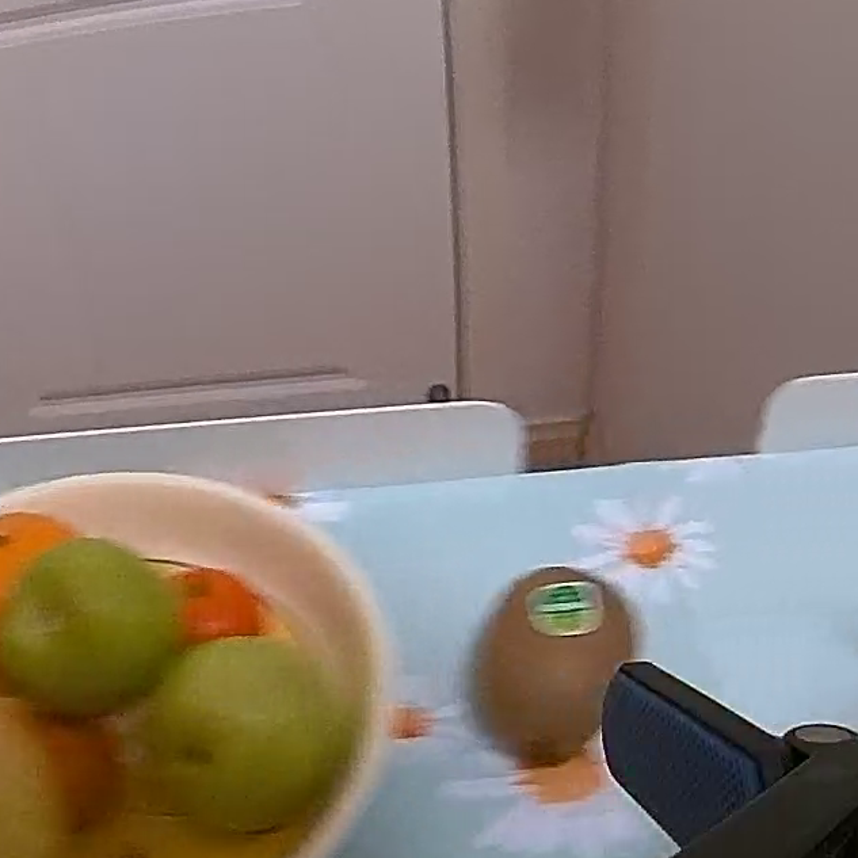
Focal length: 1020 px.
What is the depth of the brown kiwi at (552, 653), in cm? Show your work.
True span ≈ 5.9 cm
Edge pixels: (505, 749), (590, 578)
Span in pixels = √((590 - 505)² + (749 - 578)²) = 191 px
Depth = focal length × true span / span in pixels = 1020 × 5.9 / 191 = 31.5 cm
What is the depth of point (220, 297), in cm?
134.5
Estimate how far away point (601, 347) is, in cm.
135.1
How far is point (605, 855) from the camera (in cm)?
26.6
